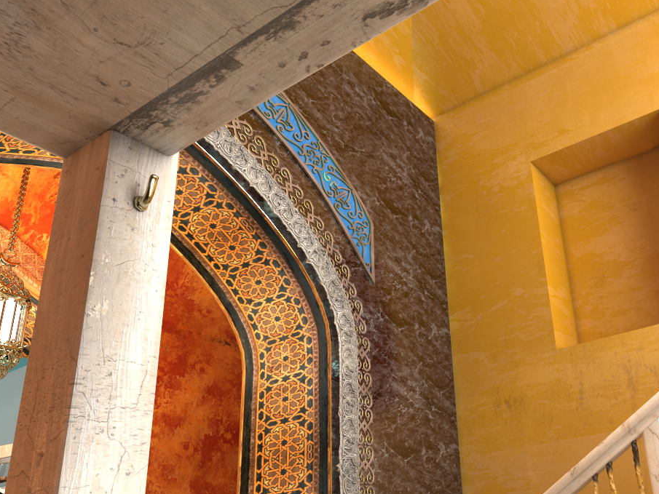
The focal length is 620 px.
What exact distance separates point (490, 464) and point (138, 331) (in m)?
5.39

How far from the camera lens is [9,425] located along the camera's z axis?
10.5 meters

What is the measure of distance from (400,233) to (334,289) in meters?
1.58

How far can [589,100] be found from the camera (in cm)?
695

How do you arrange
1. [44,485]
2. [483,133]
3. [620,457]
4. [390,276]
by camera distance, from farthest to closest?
1. [483,133]
2. [390,276]
3. [620,457]
4. [44,485]

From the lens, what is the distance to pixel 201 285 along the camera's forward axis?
8748 mm

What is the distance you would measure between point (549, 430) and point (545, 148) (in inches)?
131

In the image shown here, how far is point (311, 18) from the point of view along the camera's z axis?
1585 millimetres

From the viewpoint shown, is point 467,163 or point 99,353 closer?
point 99,353

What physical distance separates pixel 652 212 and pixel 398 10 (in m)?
6.24

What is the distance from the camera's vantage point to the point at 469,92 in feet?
26.8

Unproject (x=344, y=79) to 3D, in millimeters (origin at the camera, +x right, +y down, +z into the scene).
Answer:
(150, -1838, 7161)

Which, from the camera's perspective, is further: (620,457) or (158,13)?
(620,457)

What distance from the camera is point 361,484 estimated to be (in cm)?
535

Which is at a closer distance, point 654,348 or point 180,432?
point 654,348

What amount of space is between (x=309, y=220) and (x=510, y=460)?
3.25 m

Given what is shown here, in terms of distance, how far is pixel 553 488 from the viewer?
4156 millimetres

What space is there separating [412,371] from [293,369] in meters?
1.32

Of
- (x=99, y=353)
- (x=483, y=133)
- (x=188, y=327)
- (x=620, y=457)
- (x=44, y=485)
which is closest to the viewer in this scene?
(x=44, y=485)

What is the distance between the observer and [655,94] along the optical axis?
638cm

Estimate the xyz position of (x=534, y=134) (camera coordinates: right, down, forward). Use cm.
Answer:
(243, -138, 734)

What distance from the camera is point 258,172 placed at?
551 cm

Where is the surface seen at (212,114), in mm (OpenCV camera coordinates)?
(-326, -372, 1925)
